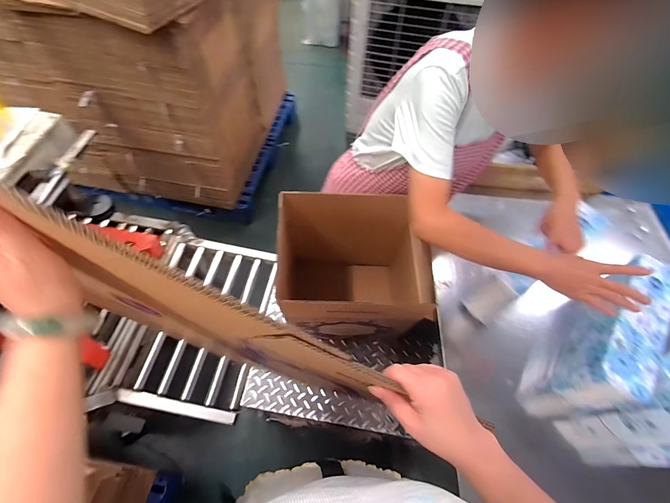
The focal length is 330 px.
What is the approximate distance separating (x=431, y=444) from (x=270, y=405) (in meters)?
0.746

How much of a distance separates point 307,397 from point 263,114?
68.42 inches

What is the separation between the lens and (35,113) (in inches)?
36.40

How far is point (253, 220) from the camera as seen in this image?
79.76 inches

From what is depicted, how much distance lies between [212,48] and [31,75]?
2.438 feet

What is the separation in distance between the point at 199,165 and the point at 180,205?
42.7 cm

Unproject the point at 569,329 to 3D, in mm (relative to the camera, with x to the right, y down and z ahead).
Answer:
(587, 196, 819)

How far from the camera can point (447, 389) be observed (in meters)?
0.366

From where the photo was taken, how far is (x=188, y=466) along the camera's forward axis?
4.543ft

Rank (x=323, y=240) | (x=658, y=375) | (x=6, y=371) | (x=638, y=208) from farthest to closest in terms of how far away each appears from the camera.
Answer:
(x=638, y=208) > (x=323, y=240) > (x=658, y=375) > (x=6, y=371)

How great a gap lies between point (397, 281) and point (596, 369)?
21.21 inches

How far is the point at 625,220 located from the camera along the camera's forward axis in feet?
3.812

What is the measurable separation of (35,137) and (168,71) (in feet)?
1.736

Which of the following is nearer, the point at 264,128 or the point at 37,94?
the point at 37,94

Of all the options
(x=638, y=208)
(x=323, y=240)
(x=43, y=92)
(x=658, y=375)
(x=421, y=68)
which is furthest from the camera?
(x=43, y=92)

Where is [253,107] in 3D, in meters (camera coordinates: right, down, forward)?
(-0.471, -0.829, 1.912)

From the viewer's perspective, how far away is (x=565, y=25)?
2.671ft

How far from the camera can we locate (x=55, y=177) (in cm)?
87.6

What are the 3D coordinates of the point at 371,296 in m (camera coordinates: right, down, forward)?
(0.125, 0.154, 1.110)

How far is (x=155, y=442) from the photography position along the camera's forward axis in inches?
53.71

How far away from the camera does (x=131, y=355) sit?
1.061 meters

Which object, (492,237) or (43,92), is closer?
(492,237)

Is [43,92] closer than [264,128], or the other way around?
[43,92]
